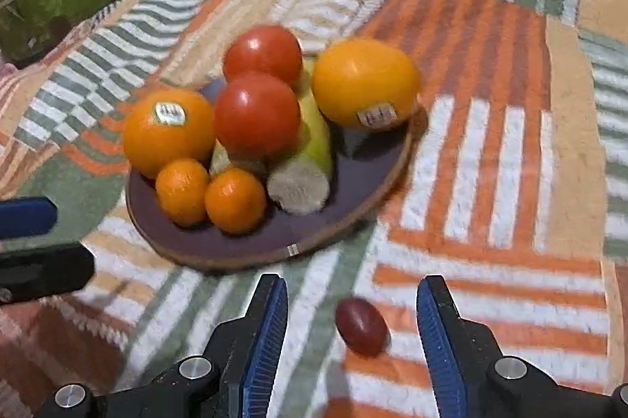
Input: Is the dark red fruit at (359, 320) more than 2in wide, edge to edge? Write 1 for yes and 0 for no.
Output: 0
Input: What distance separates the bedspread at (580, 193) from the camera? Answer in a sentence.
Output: Looking through the camera, the bedspread at (580, 193) is about 8.2in away.
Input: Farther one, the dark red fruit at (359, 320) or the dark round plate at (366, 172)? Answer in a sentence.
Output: As for the dark red fruit at (359, 320) and the dark round plate at (366, 172), the farther away is the dark round plate.
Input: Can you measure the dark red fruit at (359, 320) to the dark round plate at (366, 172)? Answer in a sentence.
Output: As the crow flies, the dark red fruit at (359, 320) to the dark round plate at (366, 172) is 3.7in.
